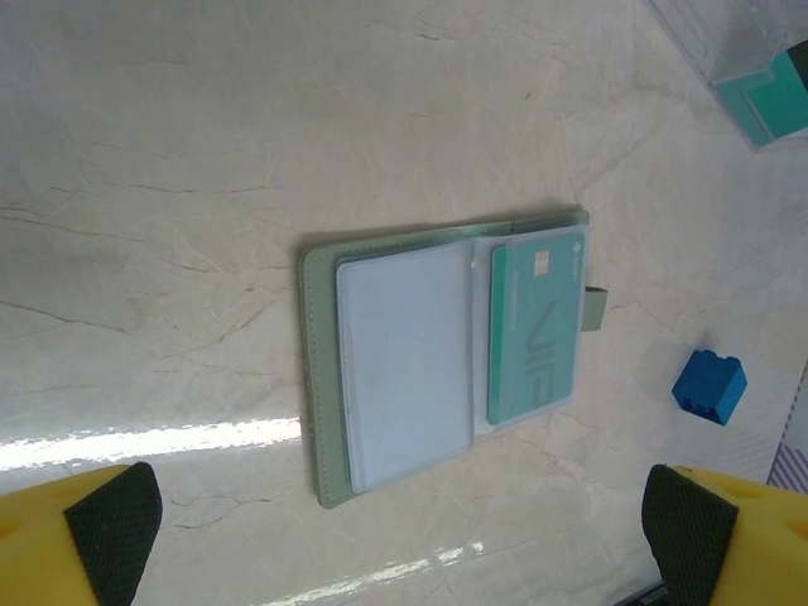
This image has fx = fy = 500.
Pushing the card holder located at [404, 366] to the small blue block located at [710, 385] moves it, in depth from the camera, farther
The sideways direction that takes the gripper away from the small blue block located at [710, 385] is left.
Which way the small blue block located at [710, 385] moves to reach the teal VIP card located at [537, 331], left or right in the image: left.
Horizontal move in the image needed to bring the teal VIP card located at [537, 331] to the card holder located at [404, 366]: left.
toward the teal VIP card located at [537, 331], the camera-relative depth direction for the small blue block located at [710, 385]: closer
